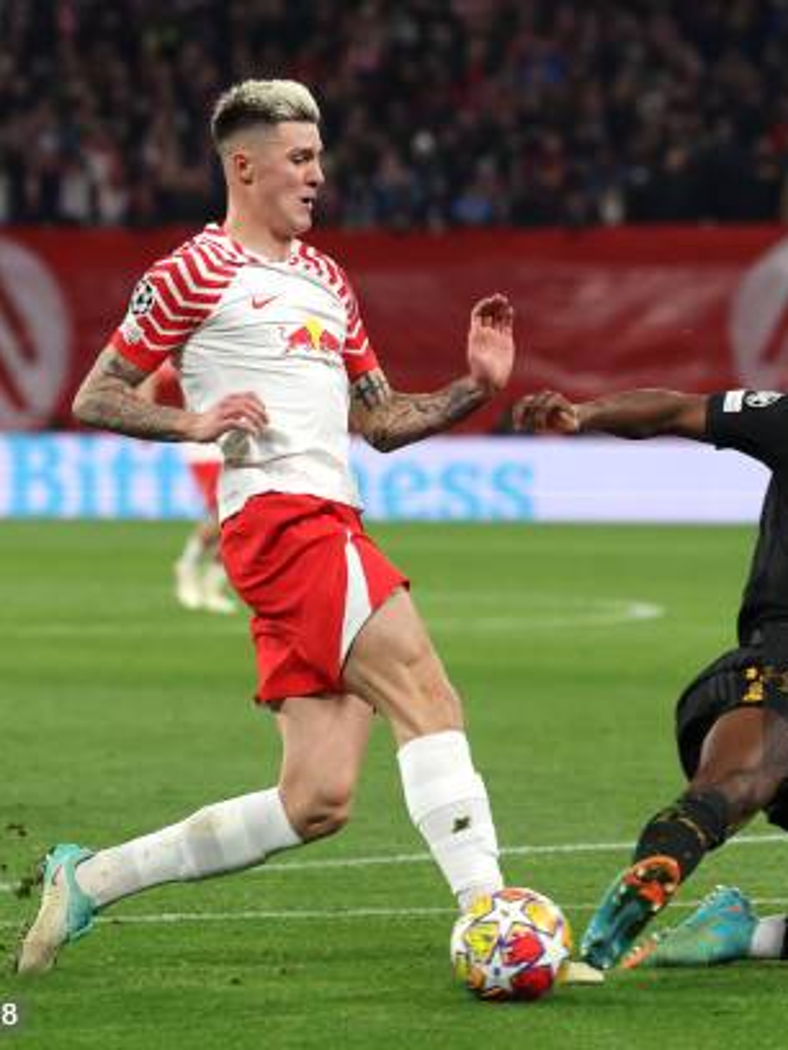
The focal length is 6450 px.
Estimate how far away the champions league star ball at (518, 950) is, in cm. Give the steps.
Edge pixels: (449, 941), (573, 941)
Physical span ≈ 28.0 cm
Span in the image = 573 - 449 = 124 px
Distance = focal length × physical span / span in the image = 6450 × 28.0 / 124 = 1456.5 cm
